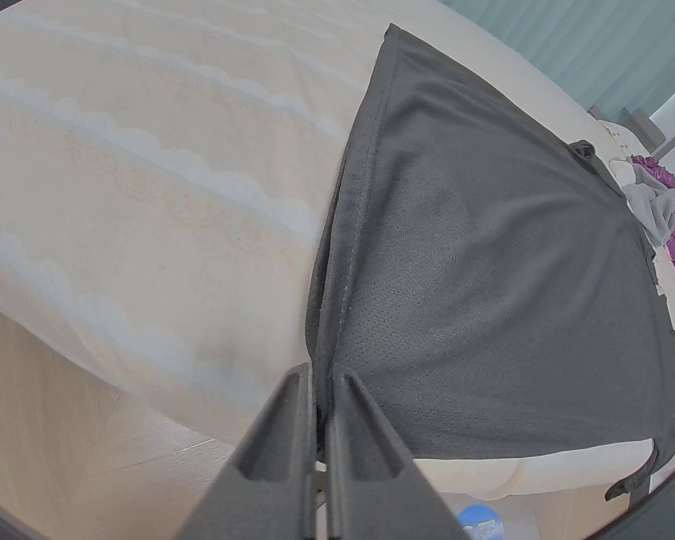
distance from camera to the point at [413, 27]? I'd say 37.5 cm.
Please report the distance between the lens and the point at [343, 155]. Around 15.5 cm.
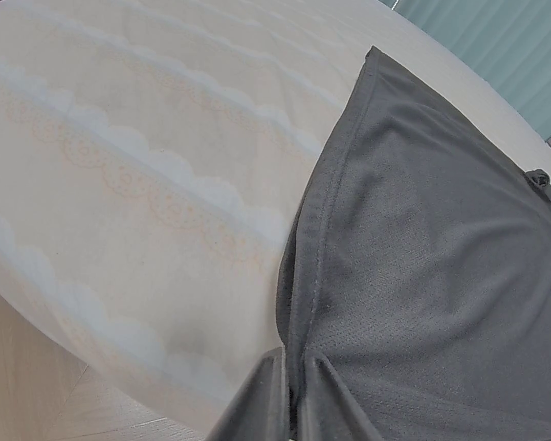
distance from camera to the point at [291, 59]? I'd say 24.0 cm.
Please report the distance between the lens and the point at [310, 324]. Around 10.3 cm.
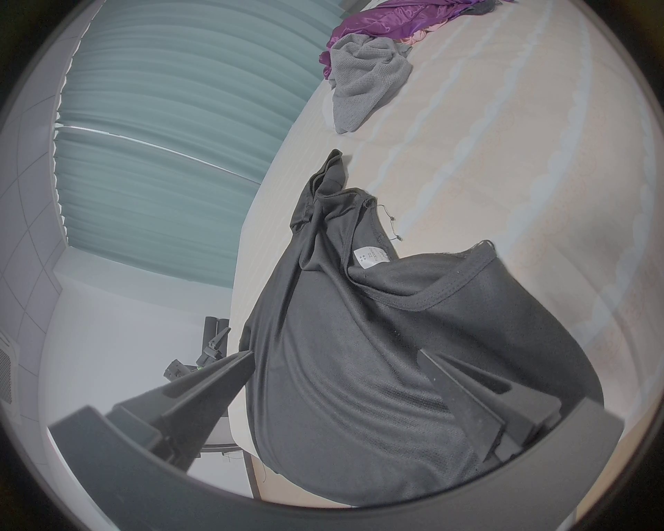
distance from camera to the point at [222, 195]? I'd say 142.8 cm.
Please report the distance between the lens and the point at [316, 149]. Around 40.3 cm.
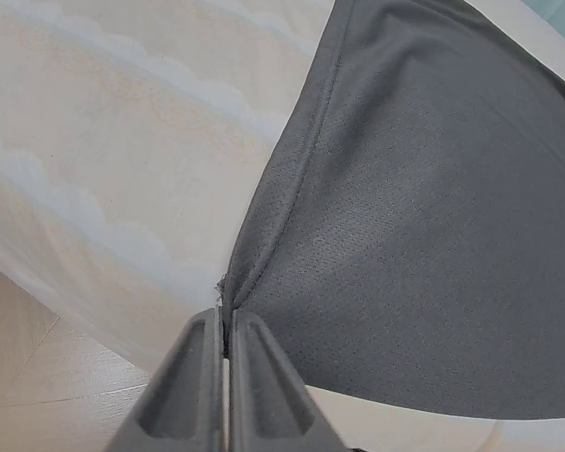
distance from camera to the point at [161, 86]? I'd say 12.3 cm.
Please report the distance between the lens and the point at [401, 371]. Around 12.5 cm.
